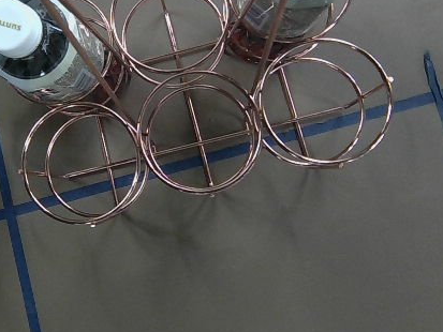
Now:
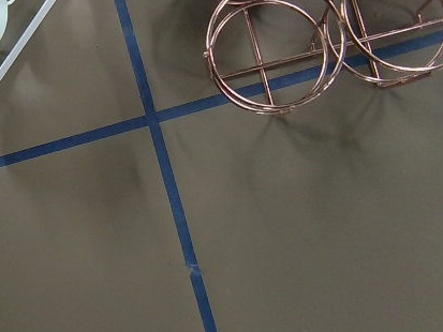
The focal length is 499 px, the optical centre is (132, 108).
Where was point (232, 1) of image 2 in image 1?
[68, 112]
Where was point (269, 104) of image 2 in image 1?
[111, 203]
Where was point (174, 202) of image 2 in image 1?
[26, 294]
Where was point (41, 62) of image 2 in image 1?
out of view
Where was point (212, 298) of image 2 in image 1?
out of view
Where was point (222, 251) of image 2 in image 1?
out of view
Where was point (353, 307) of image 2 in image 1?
out of view
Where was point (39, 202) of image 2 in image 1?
out of view
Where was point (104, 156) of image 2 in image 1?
out of view
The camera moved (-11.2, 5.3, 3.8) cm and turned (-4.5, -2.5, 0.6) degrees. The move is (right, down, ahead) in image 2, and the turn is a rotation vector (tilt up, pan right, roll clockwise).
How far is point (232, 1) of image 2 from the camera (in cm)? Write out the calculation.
Match in image 1: (68, 112)
Lens distortion: small
Corrected for the turn = (68, 112) rotated by (4.5, 2.5, -0.6) degrees = (90, 73)
Parallax in x = 90 − 232 = -142 px
Pixels from centre = 90 − 132 = -42 px
Depth = (focal length × move right − pixels from centre × move ahead) / parallax = (499 × (-11.2) − (-42) × 3.8) / (-142) = (-5588.8 − (-159.6)) / (-142) = -5429.2 / (-142) = 38.2 cm
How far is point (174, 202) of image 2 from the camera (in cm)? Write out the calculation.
Match in image 1: (26, 294)
Lens distortion: small
Corrected for the turn = (26, 294) rotated by (4.5, 2.5, -0.6) degrees = (53, 250)
Parallax in x = 53 − 174 = -121 px
Pixels from centre = 53 − 132 = -79 px
Depth = (focal length × move right − pixels from centre × move ahead) / parallax = (499 × (-11.2) − (-79) × 3.8) / (-121) = (-5588.8 − (-300.2)) / (-121) = -5288.6 / (-121) = 43.7 cm
